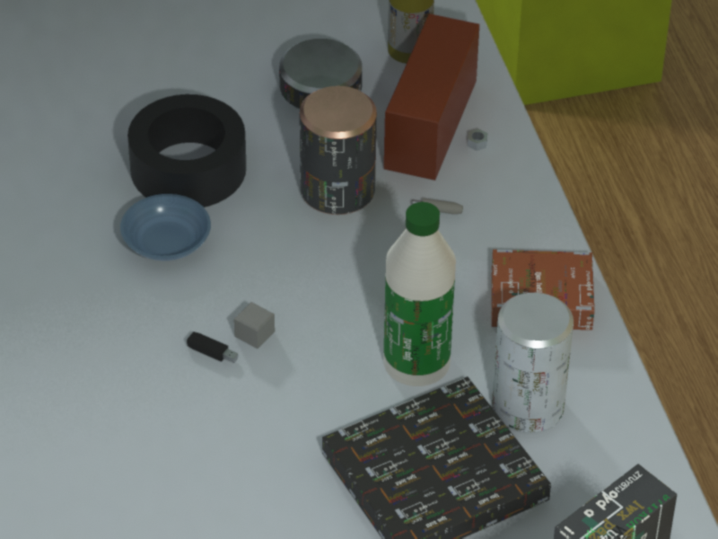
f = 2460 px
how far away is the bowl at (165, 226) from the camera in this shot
Close to 2.39 metres.
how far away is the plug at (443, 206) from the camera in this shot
Close to 2.41 metres.
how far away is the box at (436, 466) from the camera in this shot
Close to 2.16 metres.
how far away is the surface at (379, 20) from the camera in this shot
Close to 2.62 metres.
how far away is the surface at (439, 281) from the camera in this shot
Close to 2.17 metres.
